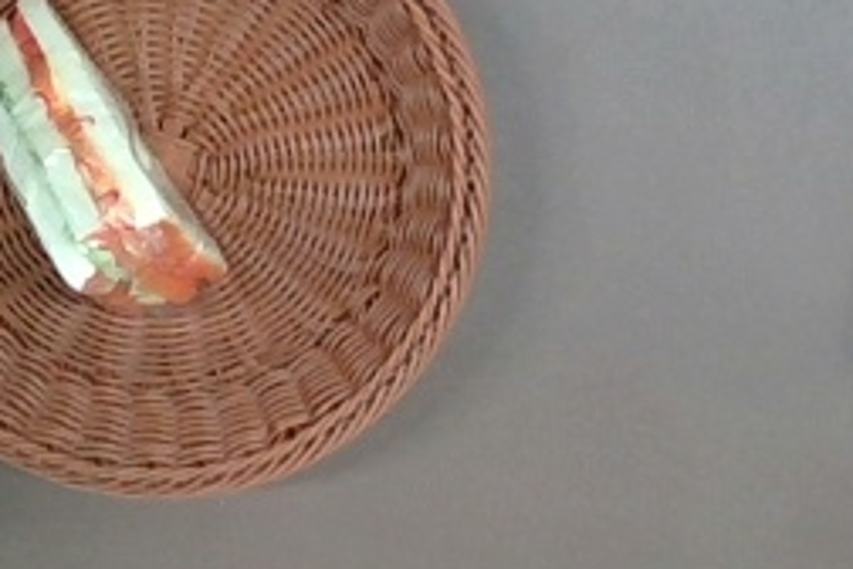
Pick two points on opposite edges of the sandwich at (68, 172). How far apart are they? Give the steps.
Real size ≈ 5.3 cm
Edge pixels: (20, 205), (133, 130)
Size in the image = sqrt((133 - 20)^2 + (205 - 130)^2) = 136 px
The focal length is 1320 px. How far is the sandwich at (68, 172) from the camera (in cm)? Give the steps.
Distance from the camera = focal length * real size / size in the image = 1320 * 5.3 / 136 = 51.4 cm
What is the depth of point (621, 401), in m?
0.652
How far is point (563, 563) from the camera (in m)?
0.669
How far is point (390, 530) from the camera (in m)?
0.664
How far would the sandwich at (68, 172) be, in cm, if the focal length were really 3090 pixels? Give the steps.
Distance from the camera = focal length * real size / size in the image = 3090 * 5.3 / 136 = 120.4 cm
